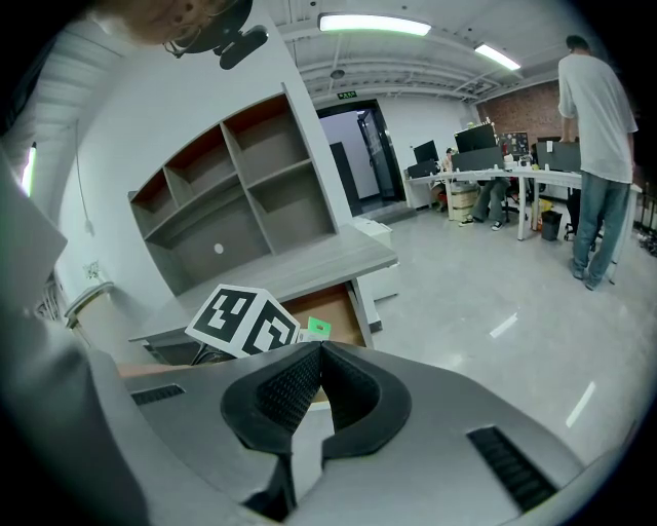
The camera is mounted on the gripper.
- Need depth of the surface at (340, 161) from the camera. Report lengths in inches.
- The depth is 129.7 in.
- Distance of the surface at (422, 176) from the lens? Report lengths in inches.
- I'd say 92.7 in.
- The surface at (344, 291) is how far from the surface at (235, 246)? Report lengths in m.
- roughly 0.562 m
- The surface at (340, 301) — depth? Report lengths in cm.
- 39.7 cm, roughly.
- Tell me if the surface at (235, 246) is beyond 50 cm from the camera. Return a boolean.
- True
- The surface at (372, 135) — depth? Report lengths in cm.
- The depth is 278.4 cm.
